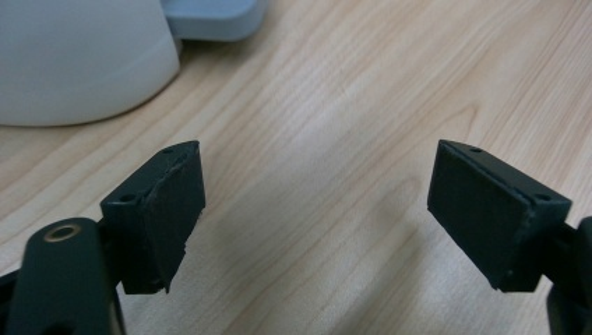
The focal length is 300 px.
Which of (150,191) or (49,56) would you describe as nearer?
(150,191)

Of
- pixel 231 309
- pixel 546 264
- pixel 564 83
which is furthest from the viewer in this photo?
pixel 564 83

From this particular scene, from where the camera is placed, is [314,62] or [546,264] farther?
[314,62]

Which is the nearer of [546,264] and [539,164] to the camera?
[546,264]

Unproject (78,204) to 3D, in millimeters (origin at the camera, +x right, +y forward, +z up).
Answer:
(-80, 111, -14)

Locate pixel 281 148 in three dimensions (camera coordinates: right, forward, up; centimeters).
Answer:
(-0.5, 12.3, 0.7)

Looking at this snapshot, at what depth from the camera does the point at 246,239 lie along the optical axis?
106mm

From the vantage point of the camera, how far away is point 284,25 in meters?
0.158

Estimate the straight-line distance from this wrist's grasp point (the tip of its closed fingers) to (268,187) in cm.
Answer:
2.1

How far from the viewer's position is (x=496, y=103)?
13.6 centimetres

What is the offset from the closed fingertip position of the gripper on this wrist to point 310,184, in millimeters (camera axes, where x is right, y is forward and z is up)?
(-5, 4, 0)

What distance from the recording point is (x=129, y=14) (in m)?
0.103

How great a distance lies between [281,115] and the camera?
0.131 meters

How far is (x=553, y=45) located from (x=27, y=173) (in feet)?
0.815

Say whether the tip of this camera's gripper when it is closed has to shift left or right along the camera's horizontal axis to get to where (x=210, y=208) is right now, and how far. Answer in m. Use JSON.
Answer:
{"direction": "left", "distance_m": 0.042}

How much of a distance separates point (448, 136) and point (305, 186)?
0.066 meters

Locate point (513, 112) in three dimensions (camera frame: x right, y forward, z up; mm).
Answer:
(97, 134, 24)

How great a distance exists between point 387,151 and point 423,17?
0.091 m

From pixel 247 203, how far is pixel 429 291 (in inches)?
2.71

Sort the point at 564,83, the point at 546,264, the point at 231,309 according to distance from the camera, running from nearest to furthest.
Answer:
1. the point at 546,264
2. the point at 231,309
3. the point at 564,83

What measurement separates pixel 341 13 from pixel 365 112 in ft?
0.221

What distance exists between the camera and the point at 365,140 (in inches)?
4.95

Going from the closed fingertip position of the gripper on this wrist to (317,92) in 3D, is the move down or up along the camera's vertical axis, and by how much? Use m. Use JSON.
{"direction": "up", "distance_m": 0.040}

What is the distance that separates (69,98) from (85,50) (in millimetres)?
22

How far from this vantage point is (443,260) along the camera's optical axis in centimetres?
10.3

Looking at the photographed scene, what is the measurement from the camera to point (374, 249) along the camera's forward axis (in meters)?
0.105

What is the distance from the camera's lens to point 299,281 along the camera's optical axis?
100 millimetres
